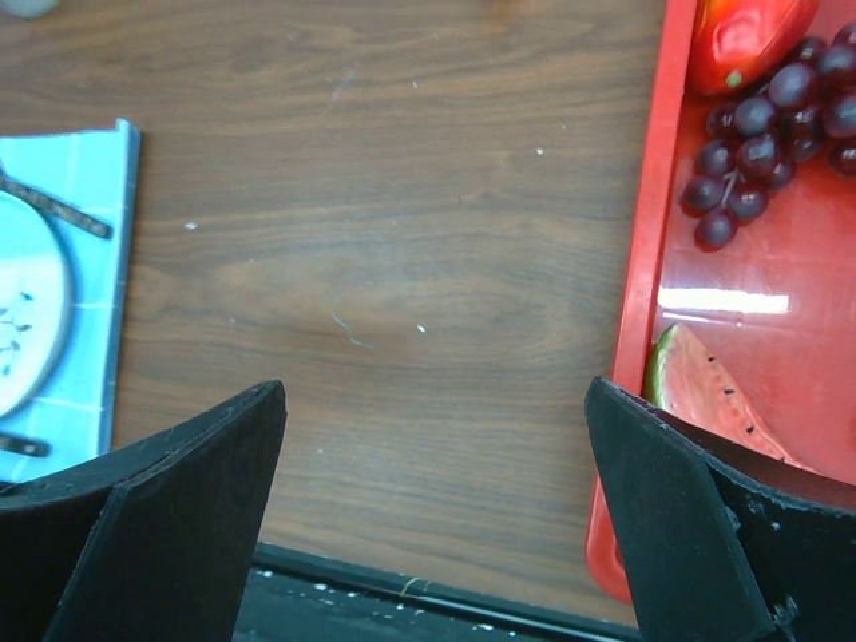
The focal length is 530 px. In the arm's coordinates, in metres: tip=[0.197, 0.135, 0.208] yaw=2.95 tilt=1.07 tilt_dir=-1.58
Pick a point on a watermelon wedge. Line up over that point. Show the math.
Watermelon wedge: pixel (688, 381)
Spot straight below the gripper: (532, 407)
Offset right in the picture ≈ 0.086 m
Offset up in the picture ≈ 0.013 m
Picture right, in the arm's axes = (cos(yaw), sin(yaw)) = (cos(2.95), sin(2.95)) = (-0.982, 0.190)
Picture up, in the arm's axes = (-sin(yaw), cos(yaw)) = (-0.190, -0.982)
Move = offset right × picture right + offset up × picture up = 0.086 × (-0.982, 0.190) + 0.013 × (-0.190, -0.982) = (-0.087, 0.004) m
New position = tip + move = (0.197, 0.135) + (-0.087, 0.004) = (0.110, 0.139) m
Length of the move = √((-0.087)² + 0.004²) = 0.087 m
Already lined up (within 0.02 m)? 0.087 ≥ 0.02, so no
